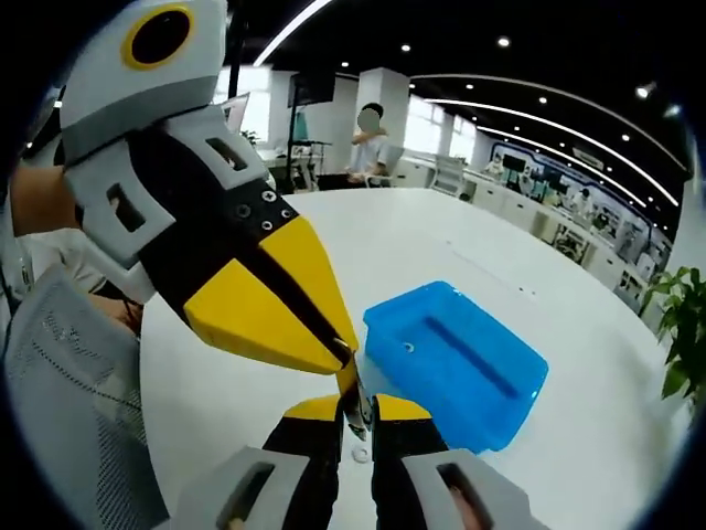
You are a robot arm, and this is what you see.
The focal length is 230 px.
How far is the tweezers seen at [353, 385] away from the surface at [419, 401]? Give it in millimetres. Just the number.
123
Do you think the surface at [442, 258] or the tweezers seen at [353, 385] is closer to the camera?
tweezers seen at [353, 385]
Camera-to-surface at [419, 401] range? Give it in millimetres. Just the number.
174
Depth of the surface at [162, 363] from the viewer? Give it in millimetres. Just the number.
174
